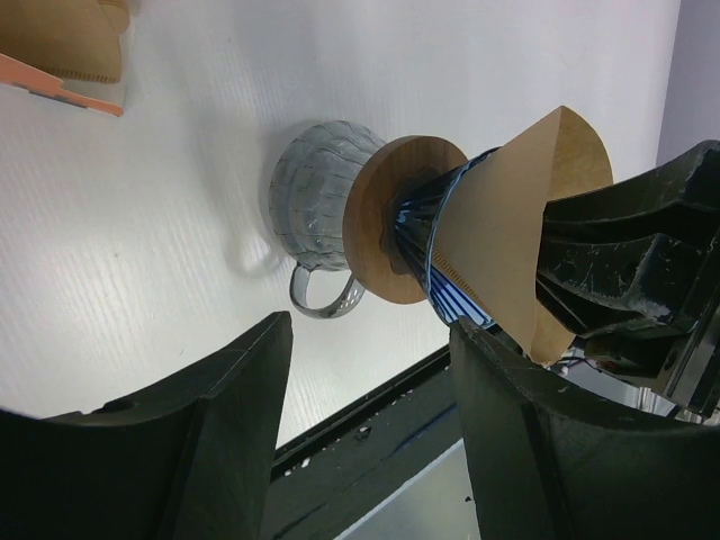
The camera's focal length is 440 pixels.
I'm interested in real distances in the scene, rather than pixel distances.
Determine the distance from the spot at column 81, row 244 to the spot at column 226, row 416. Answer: 214 millimeters
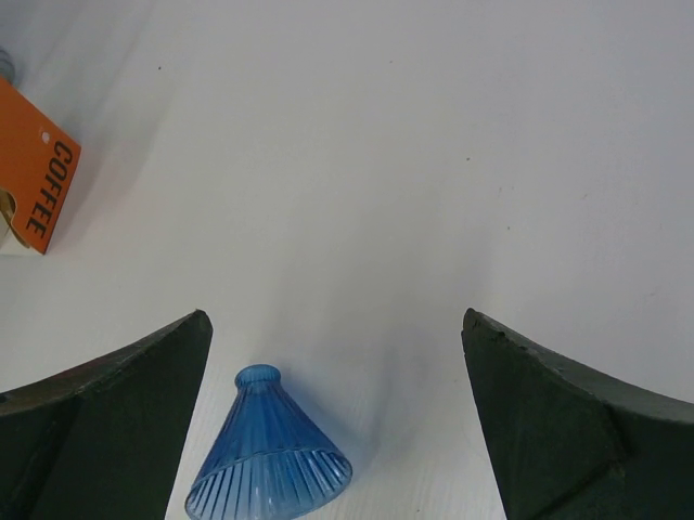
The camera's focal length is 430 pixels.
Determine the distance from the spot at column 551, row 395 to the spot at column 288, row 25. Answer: 463 millimeters
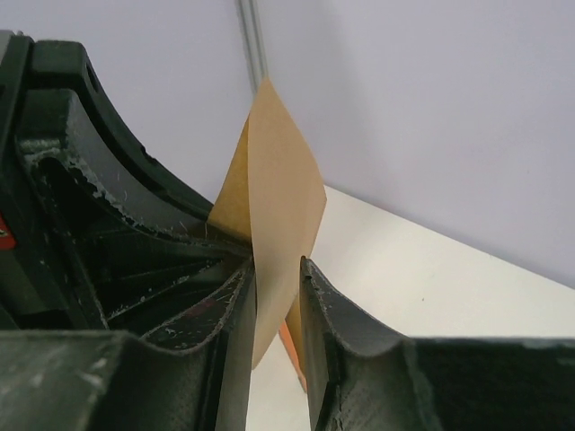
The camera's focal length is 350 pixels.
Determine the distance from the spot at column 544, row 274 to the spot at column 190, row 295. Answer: 695 millimeters
